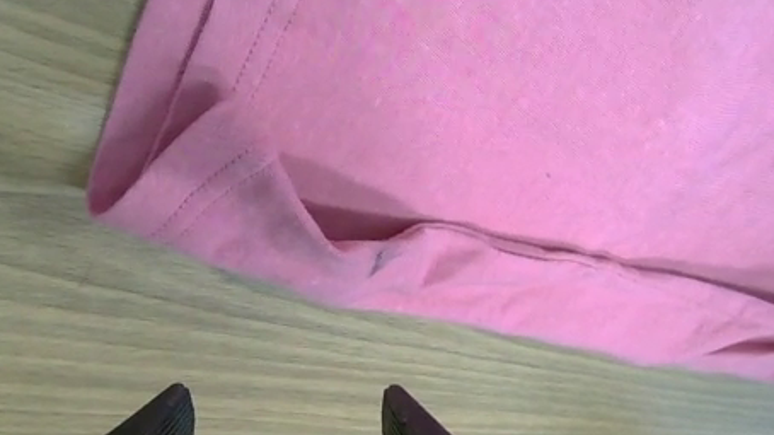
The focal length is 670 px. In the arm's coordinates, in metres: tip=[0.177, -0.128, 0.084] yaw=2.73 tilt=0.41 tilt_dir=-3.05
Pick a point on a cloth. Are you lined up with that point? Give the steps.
Cloth: at (548, 120)
Where the gripper would land: (212, 255)
Offset right in the image ≈ 0.119 m
Offset up in the image ≈ 0.020 m
Image right, in the arm's axes = (cos(yaw), sin(yaw)) = (cos(2.73), sin(2.73)) = (-0.916, 0.400)
Image up, in the arm's axes = (-sin(yaw), cos(yaw)) = (-0.400, -0.916)
Move = offset right * image right + offset up * image up = 0.119 * (-0.916, 0.400) + 0.020 * (-0.400, -0.916) = (-0.117, 0.029) m
New position = tip + move = (0.177, -0.128) + (-0.117, 0.029) = (0.060, -0.099) m
Length of the move = sqrt((-0.117)^2 + 0.029^2) = 0.121 m
Lined up (within 0.02 m)? 0.121 >= 0.02, so no
